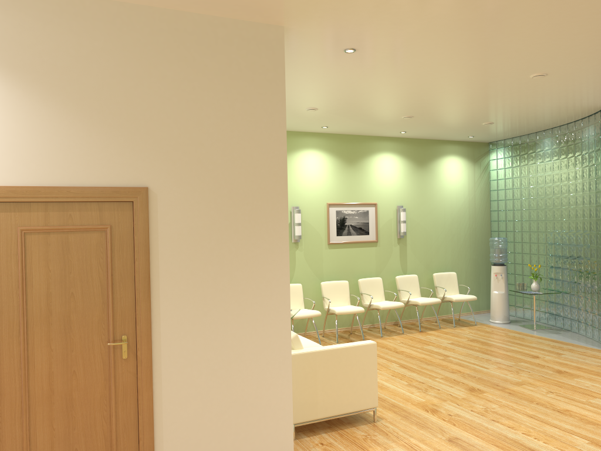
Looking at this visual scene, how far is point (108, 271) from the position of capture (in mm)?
3416

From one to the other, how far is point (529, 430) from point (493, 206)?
6.33m

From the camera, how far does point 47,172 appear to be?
326cm

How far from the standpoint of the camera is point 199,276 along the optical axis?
3.67 meters

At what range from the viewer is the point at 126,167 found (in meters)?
3.46

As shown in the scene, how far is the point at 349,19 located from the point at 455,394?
12.9ft

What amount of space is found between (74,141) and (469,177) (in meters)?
8.24

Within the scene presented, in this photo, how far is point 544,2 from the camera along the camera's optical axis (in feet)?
11.9

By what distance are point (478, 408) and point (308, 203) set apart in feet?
14.5

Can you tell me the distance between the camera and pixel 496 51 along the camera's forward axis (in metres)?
4.66

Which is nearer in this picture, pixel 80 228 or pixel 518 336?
pixel 80 228

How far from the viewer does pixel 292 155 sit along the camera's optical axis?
848 centimetres

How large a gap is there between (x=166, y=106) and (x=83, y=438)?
7.38ft

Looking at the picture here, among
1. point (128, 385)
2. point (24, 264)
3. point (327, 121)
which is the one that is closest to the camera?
point (24, 264)

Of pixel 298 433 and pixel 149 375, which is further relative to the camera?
pixel 298 433

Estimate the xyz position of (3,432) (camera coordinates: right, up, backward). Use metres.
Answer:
(-1.80, -1.26, -3.16)

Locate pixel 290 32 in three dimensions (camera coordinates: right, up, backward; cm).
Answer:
(-8, 151, -409)

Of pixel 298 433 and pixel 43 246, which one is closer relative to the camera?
pixel 43 246

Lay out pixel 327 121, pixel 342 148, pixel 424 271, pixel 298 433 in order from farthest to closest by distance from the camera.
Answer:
pixel 424 271
pixel 342 148
pixel 327 121
pixel 298 433

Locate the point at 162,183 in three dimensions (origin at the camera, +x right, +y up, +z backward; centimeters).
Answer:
(-94, 29, -356)

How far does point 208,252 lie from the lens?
12.1 feet

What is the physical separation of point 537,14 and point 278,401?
346 cm

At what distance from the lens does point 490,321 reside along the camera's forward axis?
931cm
